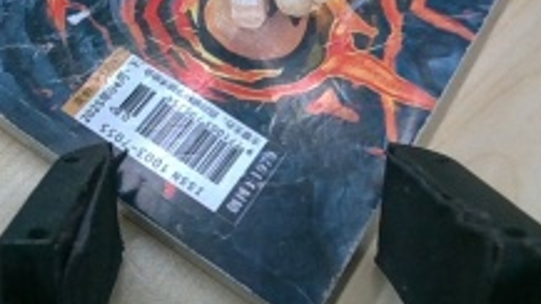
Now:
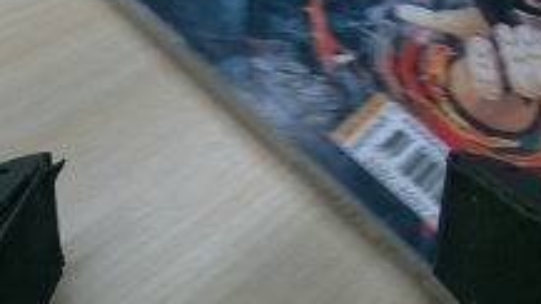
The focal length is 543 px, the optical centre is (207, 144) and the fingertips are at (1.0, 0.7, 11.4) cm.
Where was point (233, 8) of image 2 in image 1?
out of view
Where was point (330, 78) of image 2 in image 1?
[62, 43]
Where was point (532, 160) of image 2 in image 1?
[297, 87]
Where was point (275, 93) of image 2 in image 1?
out of view
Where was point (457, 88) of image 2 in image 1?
[213, 22]
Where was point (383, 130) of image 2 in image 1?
[121, 89]
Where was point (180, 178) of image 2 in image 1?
out of view
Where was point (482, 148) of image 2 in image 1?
[240, 85]
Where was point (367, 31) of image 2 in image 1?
out of view
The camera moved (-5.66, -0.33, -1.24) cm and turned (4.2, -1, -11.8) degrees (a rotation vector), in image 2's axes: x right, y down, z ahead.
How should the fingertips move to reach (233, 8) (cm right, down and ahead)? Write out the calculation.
Match in image 1: out of view, so can't triangulate
Depth ≈ 14.4 cm
Right of the camera = (x − centre x) × depth / focal length = (233 − 207) × 14.4 / 543 = 0.7 cm
Down from the camera = (y − centre y) × depth / focal length = (8 − 144) × 14.4 / 543 = -3.6 cm
From the fingertips = (right, down, depth) − fingertips = (0.7, -3.6, 14.4) − (1.0, 0.7, 11.4) = (-0.3, -4.3, 3.0) cm
Is that point where the fingertips would close? no
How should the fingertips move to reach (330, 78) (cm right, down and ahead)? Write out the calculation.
Match in image 1: (62, 43)
Lens distortion: small
With the camera's turn undone = (62, 43) rotated by (-4.2, 1, 11.8) degrees = (93, 58)
Shift in x = 93 − 330 = -237 px
Pixels from centre = 93 − 207 = -114 px
Depth = (focal length × move right − pixels from centre × move ahead) / shift = (543 × (-5.66) − (-114) × (-1.24)) / (-237) = (-3073.38 − 141.36) / (-237) = -3214.74 / (-237) = 13.6 cm
Right of the camera = (x − centre x) × depth / focal length = (330 − 207) × 13.6 / 543 = 3.1 cm
Down from the camera = (y − centre y) × depth / focal length = (78 − 144) × 13.6 / 543 = -1.7 cm
From the fingertips = (right, down, depth) − fingertips = (3.1, -1.7, 13.6) − (1.0, 0.7, 11.4) = (2.1, -2.4, 2.2) cm
Is that point where the fingertips would close? no
